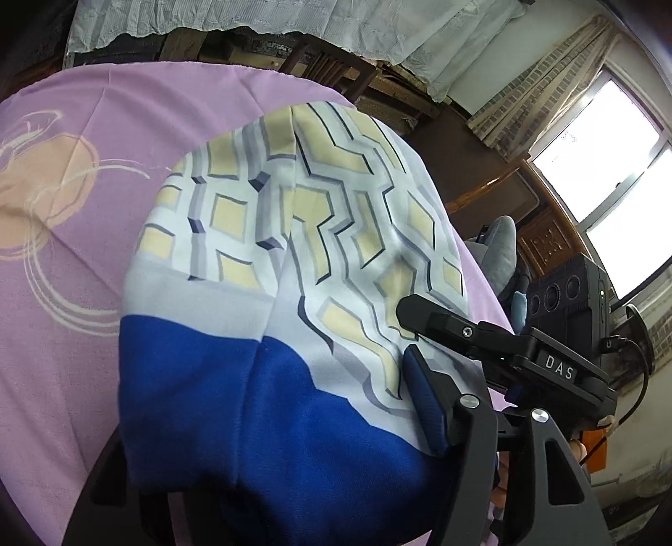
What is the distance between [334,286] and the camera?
4.39 inches

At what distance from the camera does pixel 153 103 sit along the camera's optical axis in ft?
0.576

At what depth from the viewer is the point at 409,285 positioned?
13.4 cm

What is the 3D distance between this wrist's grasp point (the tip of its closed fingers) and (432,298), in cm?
6.0

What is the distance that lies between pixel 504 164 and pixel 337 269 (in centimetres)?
136.0

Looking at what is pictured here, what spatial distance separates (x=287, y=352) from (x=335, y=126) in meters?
0.119

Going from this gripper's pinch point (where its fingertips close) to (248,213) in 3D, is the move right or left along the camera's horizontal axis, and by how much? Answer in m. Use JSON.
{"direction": "left", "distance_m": 0.039}

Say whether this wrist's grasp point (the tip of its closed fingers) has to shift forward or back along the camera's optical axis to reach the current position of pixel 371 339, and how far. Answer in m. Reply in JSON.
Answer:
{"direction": "back", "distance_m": 0.021}

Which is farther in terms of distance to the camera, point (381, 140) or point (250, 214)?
point (381, 140)

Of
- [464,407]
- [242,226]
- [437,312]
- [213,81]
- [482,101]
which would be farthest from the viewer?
[482,101]

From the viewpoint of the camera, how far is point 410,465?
0.216 ft

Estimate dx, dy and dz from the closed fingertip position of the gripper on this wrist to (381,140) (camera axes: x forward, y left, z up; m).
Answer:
(0.001, -0.026, 0.118)

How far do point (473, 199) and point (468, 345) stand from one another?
669mm

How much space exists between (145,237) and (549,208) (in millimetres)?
882

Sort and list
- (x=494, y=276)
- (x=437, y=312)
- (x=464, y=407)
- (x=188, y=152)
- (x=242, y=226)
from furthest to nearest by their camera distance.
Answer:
(x=494, y=276) → (x=188, y=152) → (x=437, y=312) → (x=242, y=226) → (x=464, y=407)

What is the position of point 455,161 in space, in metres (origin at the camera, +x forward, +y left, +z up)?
(1.177, -0.640, 0.662)

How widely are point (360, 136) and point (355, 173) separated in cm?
2.6

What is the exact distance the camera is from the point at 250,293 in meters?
0.086

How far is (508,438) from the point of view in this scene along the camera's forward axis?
0.069 m

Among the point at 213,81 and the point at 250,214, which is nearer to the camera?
the point at 250,214

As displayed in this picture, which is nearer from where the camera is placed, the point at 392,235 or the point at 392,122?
the point at 392,235

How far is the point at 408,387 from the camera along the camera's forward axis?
0.326 feet

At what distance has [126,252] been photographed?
0.353ft

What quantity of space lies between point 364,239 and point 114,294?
13.0cm

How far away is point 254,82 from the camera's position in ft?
1.023

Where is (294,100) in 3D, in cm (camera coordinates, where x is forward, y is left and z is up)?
(33.4, 6.9, 29.5)

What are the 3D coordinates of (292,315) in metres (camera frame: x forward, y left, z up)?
(0.093, 0.016, -0.011)
